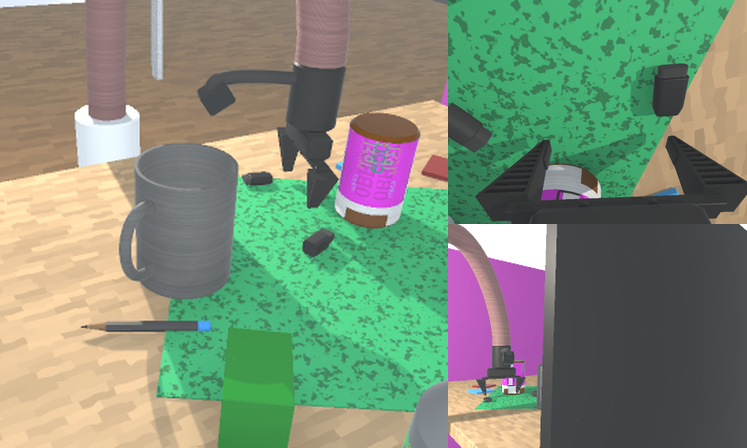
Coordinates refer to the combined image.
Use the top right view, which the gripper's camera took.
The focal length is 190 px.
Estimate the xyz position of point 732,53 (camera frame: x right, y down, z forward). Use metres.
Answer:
(0.085, -0.037, 0.120)

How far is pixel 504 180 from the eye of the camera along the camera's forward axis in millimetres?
106

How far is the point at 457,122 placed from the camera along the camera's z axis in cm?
13.1

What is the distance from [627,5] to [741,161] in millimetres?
173

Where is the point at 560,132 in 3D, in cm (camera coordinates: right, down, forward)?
(-2.9, 1.7, 15.5)

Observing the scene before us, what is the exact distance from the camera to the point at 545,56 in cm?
12.0

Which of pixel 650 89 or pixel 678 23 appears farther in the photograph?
pixel 650 89

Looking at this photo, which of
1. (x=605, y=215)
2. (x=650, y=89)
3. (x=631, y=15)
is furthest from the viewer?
(x=650, y=89)

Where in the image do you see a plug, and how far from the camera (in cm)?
(462, 127), 13.2 cm

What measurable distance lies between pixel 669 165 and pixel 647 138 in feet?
0.14

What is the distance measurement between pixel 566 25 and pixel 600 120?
7.0cm

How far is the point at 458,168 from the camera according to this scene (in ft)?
0.59

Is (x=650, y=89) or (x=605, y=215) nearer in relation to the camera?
(x=605, y=215)

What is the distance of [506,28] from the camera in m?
0.11

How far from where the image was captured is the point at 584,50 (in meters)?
0.12

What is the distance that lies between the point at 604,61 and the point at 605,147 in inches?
2.94

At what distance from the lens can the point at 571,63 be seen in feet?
0.40

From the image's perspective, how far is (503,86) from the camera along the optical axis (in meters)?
0.13
